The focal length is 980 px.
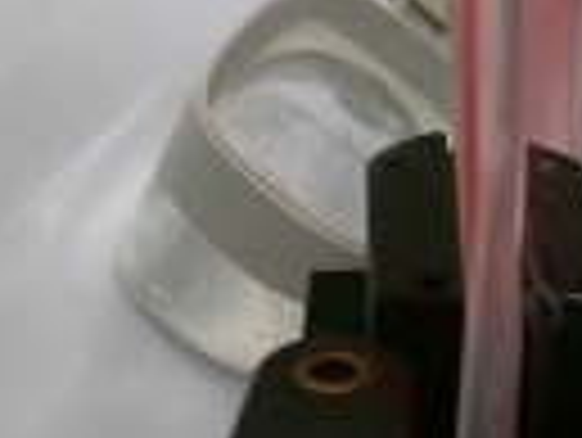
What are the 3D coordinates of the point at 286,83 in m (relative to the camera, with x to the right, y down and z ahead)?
(-0.001, -0.041, 0.294)

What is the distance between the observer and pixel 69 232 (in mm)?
325

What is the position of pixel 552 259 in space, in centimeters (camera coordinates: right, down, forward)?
(2.3, 0.4, 8.4)

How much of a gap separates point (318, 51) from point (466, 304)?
8.21 inches

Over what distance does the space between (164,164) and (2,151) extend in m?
0.088

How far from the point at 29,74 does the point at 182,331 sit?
0.354 ft

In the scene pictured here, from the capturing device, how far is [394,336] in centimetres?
8.3

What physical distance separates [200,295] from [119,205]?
0.060 meters

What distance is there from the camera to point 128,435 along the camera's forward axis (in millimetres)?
301

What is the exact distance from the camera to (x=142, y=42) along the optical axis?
1.208ft

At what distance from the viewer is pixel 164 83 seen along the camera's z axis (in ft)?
1.191

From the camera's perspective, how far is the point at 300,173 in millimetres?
348

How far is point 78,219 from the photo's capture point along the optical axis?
32.8cm

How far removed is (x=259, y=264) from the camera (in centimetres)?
25.4

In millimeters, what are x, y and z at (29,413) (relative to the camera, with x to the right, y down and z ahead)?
(-76, 57, 295)

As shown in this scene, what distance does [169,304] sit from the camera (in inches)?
12.13

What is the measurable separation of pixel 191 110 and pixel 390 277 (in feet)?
0.538
